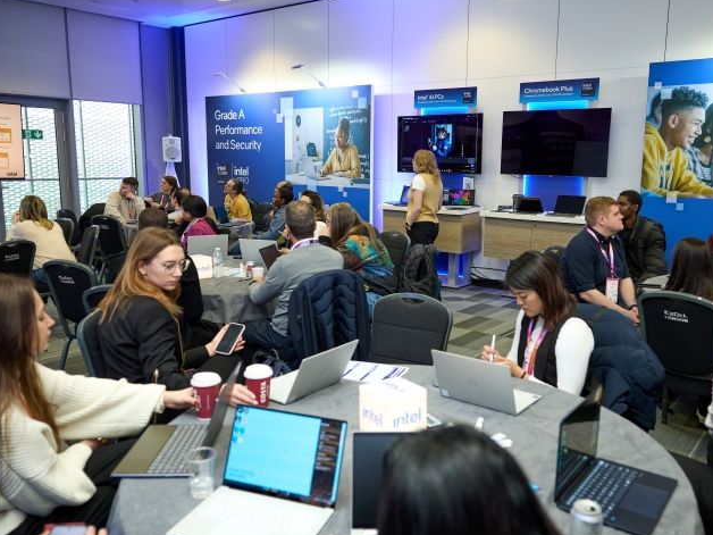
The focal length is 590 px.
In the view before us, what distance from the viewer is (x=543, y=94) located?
6.95 meters

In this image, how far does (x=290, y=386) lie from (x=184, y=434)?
1.61 ft

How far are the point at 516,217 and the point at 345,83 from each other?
12.2ft

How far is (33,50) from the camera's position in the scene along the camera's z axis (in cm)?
994

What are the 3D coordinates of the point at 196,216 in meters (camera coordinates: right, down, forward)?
(-1.56, -0.50, 5.94)

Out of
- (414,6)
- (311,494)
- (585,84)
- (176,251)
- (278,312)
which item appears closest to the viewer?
(311,494)

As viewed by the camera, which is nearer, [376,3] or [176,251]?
[176,251]

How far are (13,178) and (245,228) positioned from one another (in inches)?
177

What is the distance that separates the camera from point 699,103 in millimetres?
5766

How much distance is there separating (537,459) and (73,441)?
1.57 meters

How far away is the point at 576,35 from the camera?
6755mm

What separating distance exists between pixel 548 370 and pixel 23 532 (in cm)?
191

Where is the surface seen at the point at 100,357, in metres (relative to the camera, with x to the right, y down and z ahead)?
(-1.08, 0.38, 2.59)

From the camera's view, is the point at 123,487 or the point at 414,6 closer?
the point at 123,487

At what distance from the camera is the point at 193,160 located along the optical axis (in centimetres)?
1186

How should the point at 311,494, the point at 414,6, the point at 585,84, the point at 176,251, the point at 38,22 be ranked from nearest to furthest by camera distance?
the point at 311,494, the point at 176,251, the point at 585,84, the point at 414,6, the point at 38,22

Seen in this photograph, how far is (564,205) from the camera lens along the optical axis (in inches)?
270

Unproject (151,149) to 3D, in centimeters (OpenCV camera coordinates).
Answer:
(-389, -225, 1155)

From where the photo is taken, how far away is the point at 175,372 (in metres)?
2.45

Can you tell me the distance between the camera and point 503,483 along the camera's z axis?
77 centimetres

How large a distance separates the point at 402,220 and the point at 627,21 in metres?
3.56

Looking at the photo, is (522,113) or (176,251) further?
(522,113)

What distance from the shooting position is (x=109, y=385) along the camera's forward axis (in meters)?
2.16
